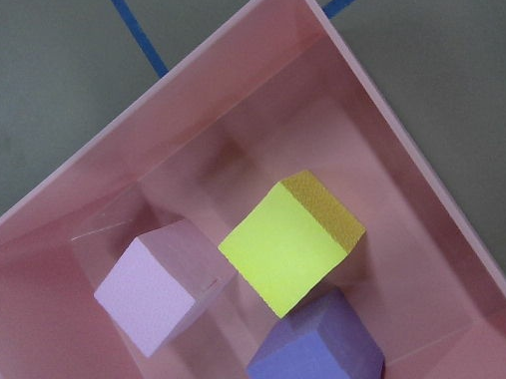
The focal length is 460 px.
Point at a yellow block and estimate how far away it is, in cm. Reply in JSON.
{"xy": [299, 231], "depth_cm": 28.1}
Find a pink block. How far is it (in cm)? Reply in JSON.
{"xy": [171, 271], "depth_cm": 31.1}
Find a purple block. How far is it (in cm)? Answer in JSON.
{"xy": [321, 339], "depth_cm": 28.2}
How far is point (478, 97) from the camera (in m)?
0.30
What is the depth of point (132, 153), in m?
0.33
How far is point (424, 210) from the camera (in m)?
0.32
